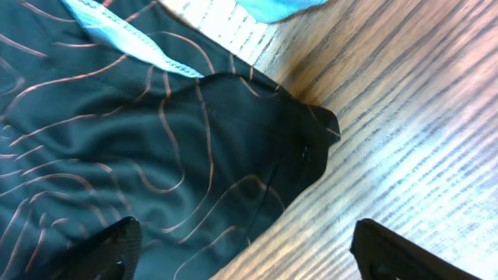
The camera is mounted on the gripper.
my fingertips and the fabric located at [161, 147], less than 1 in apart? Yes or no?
No.
